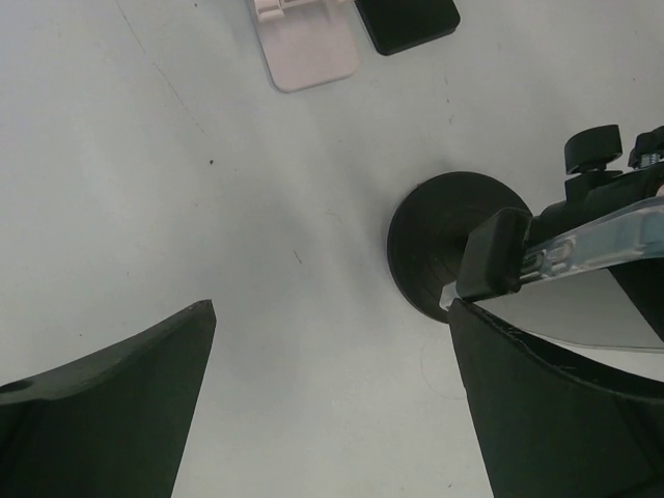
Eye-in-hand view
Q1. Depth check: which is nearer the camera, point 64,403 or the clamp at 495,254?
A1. point 64,403

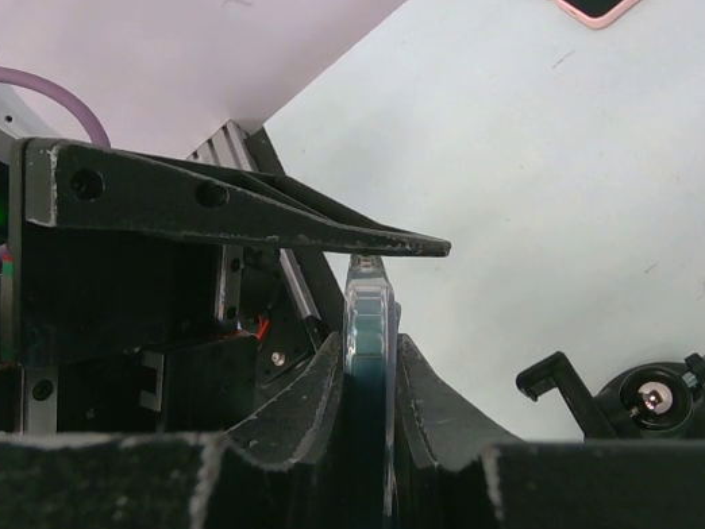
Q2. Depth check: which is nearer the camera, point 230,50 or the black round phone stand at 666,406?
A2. the black round phone stand at 666,406

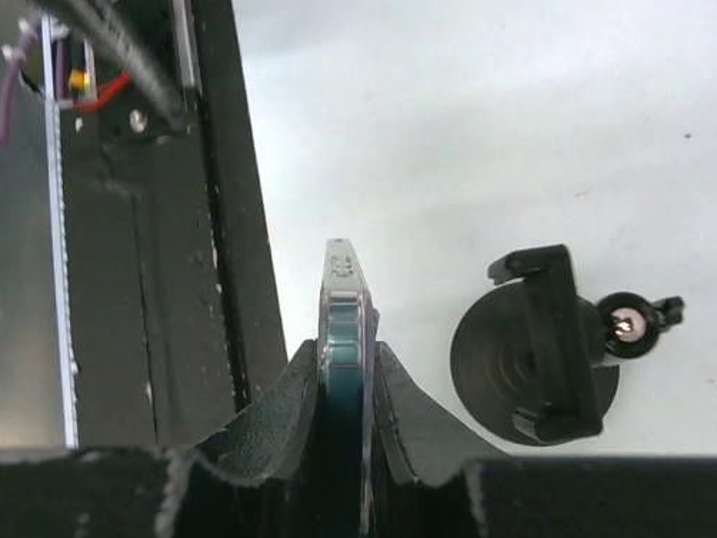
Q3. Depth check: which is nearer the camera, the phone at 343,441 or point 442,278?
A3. the phone at 343,441

